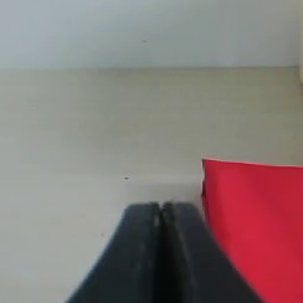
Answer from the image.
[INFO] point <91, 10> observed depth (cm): 65.9
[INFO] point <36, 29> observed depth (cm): 67.0
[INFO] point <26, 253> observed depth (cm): 43.7
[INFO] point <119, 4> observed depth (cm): 65.6
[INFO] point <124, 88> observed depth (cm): 65.5
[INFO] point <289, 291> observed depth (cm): 38.5
